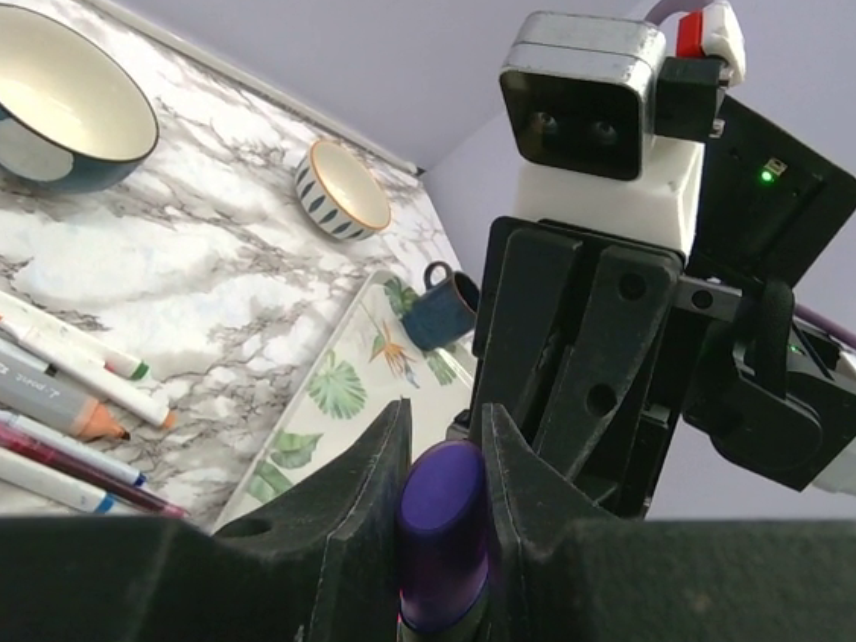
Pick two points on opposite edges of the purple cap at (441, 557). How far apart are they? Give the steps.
Physical span ~ 3.9 cm
Opposite edges: (440, 443), (443, 629)
Span in the image = sqrt((443 - 440)**2 + (629 - 443)**2) = 186 px
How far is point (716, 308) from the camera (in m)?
0.18
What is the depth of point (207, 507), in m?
0.37
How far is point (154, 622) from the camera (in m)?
0.04
